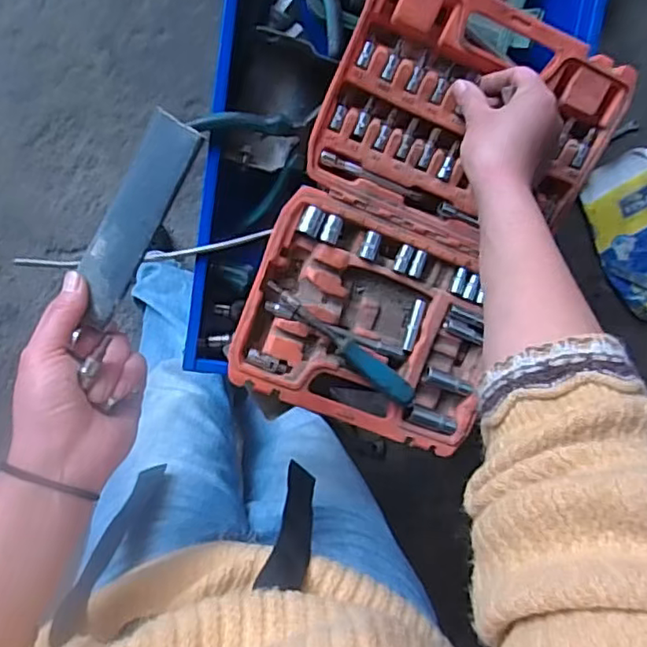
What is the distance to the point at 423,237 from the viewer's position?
550 mm

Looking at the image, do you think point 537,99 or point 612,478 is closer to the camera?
point 612,478

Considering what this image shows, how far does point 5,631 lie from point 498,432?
29.0 cm

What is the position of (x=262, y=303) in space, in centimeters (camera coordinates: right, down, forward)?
(-5.6, -1.8, 54.2)

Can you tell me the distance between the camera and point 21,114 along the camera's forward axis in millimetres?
1146

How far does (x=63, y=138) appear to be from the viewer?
3.787 ft

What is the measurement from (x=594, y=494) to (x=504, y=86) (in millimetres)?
345

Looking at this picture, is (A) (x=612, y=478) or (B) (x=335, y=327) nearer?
(A) (x=612, y=478)

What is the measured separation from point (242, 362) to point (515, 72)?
33.1cm

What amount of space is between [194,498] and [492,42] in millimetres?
542

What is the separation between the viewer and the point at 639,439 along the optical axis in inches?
12.22

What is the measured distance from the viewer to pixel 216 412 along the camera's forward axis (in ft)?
2.583

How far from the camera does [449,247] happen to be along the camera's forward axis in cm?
55.7

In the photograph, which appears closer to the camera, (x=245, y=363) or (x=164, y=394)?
(x=245, y=363)

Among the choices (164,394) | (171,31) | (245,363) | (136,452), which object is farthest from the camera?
(171,31)

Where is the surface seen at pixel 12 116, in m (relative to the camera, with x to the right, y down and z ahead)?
(-0.616, -0.410, 1.146)

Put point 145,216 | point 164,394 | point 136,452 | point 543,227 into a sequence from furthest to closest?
point 164,394 > point 136,452 > point 543,227 > point 145,216

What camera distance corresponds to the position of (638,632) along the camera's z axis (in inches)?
9.01

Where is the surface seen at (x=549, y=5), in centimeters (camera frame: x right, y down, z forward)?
(21.2, -29.8, 56.6)

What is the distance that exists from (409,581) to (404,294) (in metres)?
0.257

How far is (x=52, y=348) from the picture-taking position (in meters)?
0.352

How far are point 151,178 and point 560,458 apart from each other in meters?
0.279

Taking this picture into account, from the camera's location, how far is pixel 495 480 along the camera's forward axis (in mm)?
317
